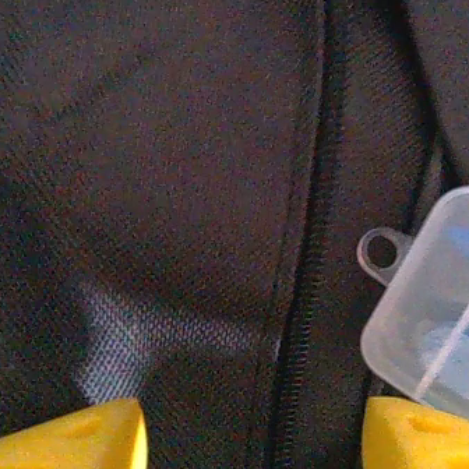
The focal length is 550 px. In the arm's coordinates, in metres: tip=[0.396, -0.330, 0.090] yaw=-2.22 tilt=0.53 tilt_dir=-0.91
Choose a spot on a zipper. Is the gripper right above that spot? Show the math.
Zipper: at (307, 265)
Spot straight below the gripper: (241, 401)
Gap right in the image: about 0.014 m
Gap up in the image: about 0.027 m
Image right, in the arm's axes = (cos(yaw), sin(yaw)) = (cos(-2.22), sin(-2.22)) = (-0.605, -0.797)
Image up, in the arm's axes = (-sin(yaw), cos(yaw)) = (0.797, -0.605)
Move = gap right * image right + gap up * image up = 0.014 * (-0.605, -0.797) + 0.027 * (0.797, -0.605) = (0.013, -0.027) m
Goal = tip + move = (0.396, -0.330) + (0.013, -0.027) = (0.409, -0.357) m
Length of the move = sqrt(0.013^2 + (-0.027)^2) = 0.030 m
Lined up (within 0.02 m)? 0.030 >= 0.02, so no
